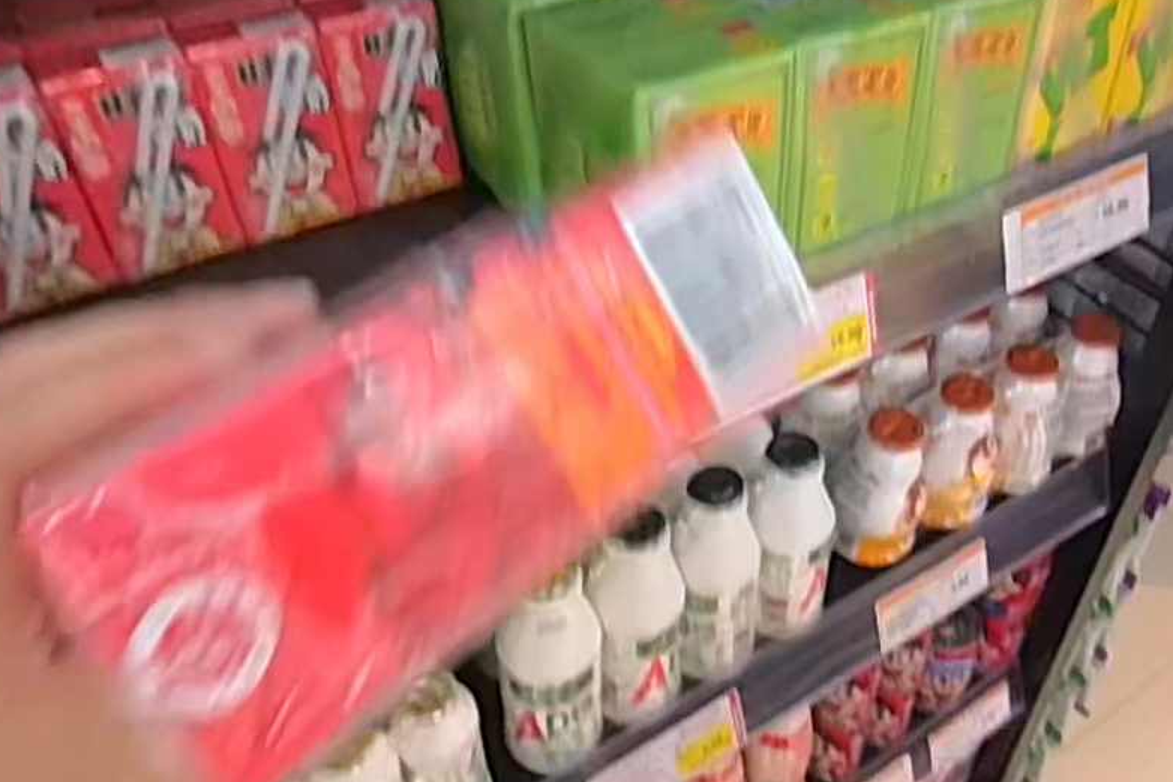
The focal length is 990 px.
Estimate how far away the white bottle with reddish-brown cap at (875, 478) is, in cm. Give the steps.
Edge pixels: (882, 406), (877, 569)
Physical size ~ 10.0 cm
Apparent size = sqrt((882 - 877)**2 + (569 - 406)**2) = 163 px
Depth = focal length * physical size / apparent size = 990 * 10.0 / 163 = 60.7 cm
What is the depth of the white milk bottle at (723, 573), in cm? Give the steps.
Edge pixels: (710, 466), (724, 679)
Physical size ~ 11.3 cm
Apparent size = sqrt((724 - 710)**2 + (679 - 466)**2) = 213 px
Depth = focal length * physical size / apparent size = 990 * 11.3 / 213 = 52.5 cm
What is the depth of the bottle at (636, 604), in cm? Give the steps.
Edge pixels: (626, 522), (655, 718)
Physical size ~ 10.0 cm
Apparent size = sqrt((655 - 626)**2 + (718 - 522)**2) = 198 px
Depth = focal length * physical size / apparent size = 990 * 10.0 / 198 = 50.0 cm
